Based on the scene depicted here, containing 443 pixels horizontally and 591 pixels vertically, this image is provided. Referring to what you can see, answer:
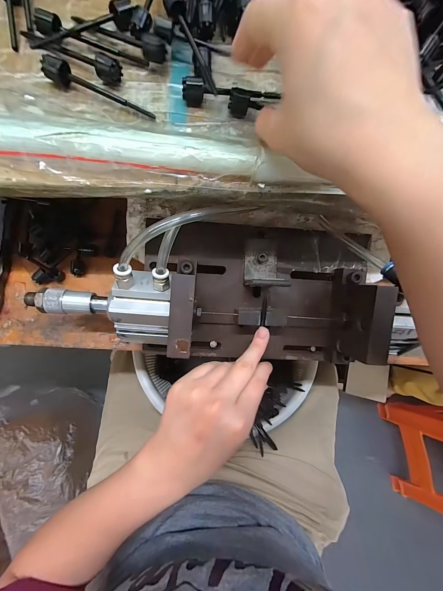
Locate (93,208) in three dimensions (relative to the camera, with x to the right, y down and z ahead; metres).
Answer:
(-0.165, -0.109, 0.319)

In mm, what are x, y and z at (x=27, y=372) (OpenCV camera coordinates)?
(-720, 292, 871)

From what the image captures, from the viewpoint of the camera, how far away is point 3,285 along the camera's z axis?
282 millimetres

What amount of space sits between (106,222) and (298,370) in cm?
43.0

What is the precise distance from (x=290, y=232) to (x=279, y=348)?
129 mm

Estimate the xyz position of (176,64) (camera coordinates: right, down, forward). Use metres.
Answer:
(-0.039, -0.190, 0.219)

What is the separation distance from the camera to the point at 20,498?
44.7cm

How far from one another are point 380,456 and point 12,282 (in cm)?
131.7

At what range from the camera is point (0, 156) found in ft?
0.584

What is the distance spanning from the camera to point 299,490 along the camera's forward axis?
380 mm

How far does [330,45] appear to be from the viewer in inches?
4.72

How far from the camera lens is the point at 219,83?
22.3 centimetres

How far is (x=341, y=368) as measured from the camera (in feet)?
2.890

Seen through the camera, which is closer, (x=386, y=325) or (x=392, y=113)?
(x=392, y=113)

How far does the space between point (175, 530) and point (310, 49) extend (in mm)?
431

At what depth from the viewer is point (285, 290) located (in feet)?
0.918

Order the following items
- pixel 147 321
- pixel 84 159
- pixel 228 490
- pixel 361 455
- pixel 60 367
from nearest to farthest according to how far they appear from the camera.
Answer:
pixel 84 159
pixel 147 321
pixel 228 490
pixel 60 367
pixel 361 455

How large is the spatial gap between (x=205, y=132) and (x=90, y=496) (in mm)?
335

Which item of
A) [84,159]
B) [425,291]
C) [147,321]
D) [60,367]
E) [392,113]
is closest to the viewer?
[392,113]

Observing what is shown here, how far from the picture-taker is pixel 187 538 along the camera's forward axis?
261 millimetres

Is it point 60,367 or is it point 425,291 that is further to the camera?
point 60,367

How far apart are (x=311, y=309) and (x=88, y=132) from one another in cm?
25.7
